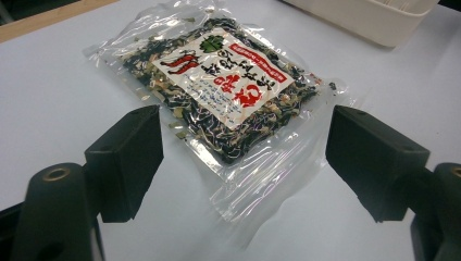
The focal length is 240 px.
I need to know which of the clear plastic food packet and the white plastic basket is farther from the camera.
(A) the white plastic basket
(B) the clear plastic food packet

A

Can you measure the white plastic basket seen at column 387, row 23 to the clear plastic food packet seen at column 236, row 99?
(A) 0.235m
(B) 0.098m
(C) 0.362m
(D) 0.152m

A

